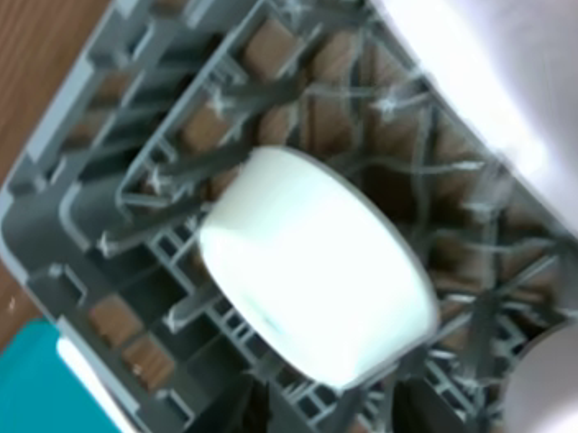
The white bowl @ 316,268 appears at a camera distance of 23.0 centimeters.
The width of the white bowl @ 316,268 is 10.8 centimeters.
